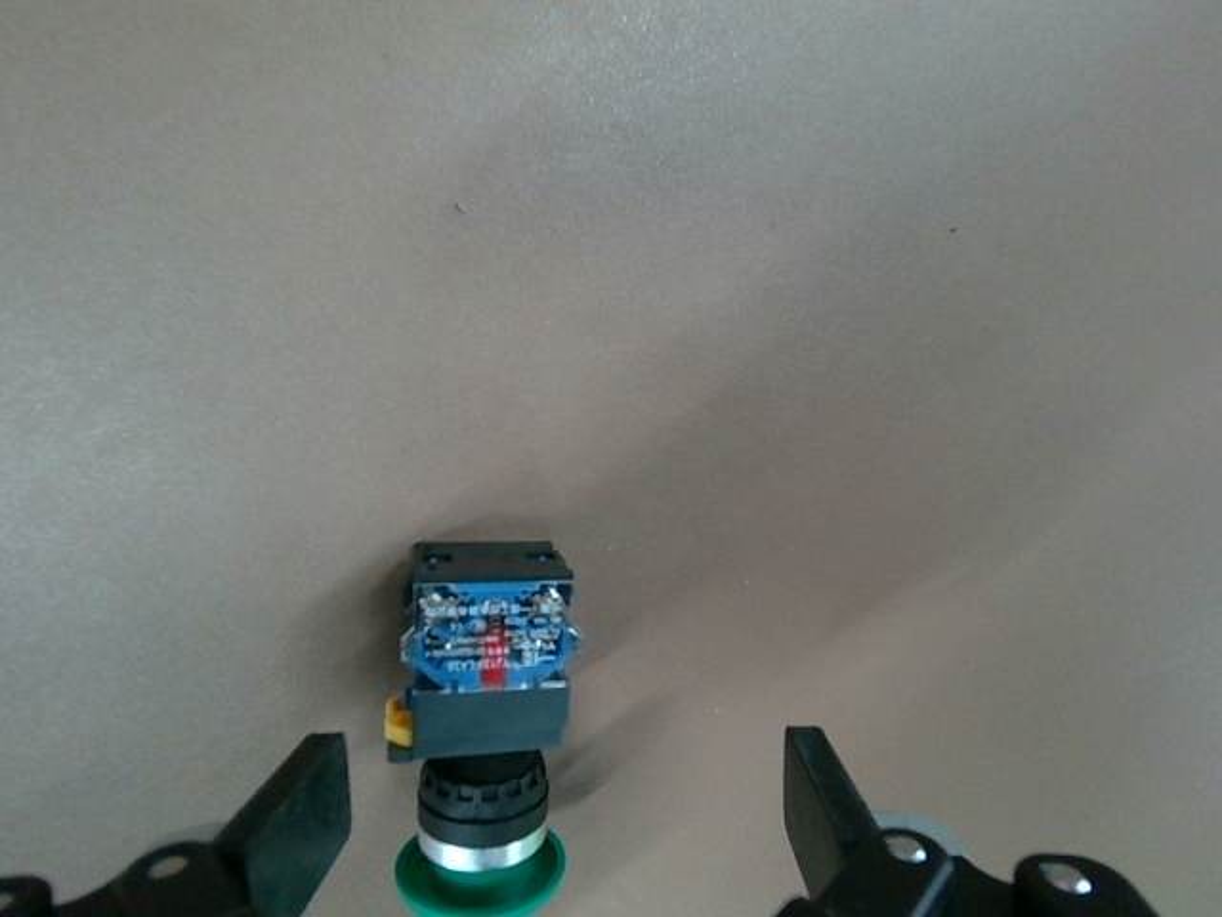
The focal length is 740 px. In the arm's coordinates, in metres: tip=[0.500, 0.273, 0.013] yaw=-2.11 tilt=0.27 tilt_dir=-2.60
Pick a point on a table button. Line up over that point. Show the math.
Table button: at (487, 669)
Going straight down, the gripper lands at: (555, 696)
Offset right in the image ≈ -0.017 m
Offset up in the image ≈ 0.023 m
Image right, in the arm's axes = (cos(yaw), sin(yaw)) = (cos(-2.11), sin(-2.11)) = (-0.513, -0.858)
Image up, in the arm's axes = (-sin(yaw), cos(yaw)) = (0.858, -0.513)
Move = offset right × image right + offset up × image up = -0.017 × (-0.513, -0.858) + 0.023 × (0.858, -0.513) = (0.028, 0.003) m
Goal = tip + move = (0.500, 0.273) + (0.028, 0.003) = (0.528, 0.276) m
Distance to move = √(0.028² + 0.003²) = 0.028 m
Lined up to begin with (within 0.02 m)? 0.028 ≥ 0.02, so no
